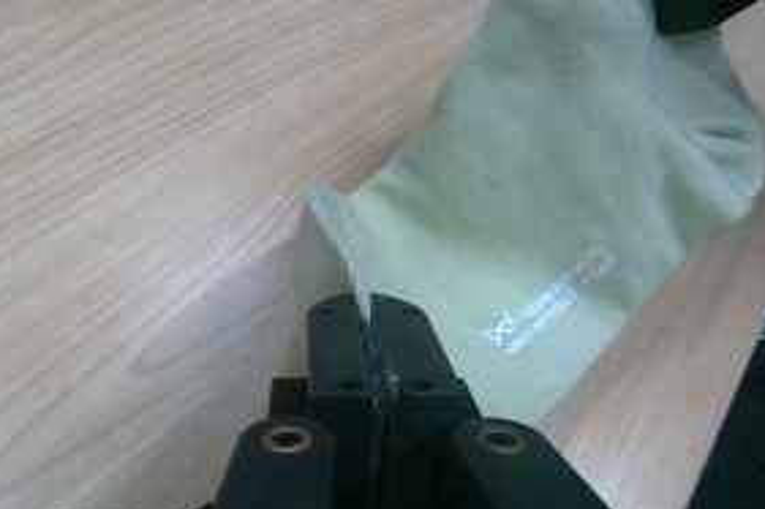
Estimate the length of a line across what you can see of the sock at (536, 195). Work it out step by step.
True size ~ 7.4 cm
Edges: (435, 98), (646, 300)
Size in the image = sqrt((646 - 435)**2 + (300 - 98)**2) = 292 px
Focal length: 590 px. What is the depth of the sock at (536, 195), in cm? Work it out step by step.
Depth = focal length * true size / size in the image = 590 * 7.4 / 292 = 15.0 cm
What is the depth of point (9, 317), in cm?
14.5
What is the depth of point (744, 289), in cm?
20.4
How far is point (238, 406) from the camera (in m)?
0.143
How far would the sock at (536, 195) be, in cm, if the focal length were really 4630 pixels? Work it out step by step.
Depth = focal length * true size / size in the image = 4630 * 7.4 / 292 = 117.3 cm
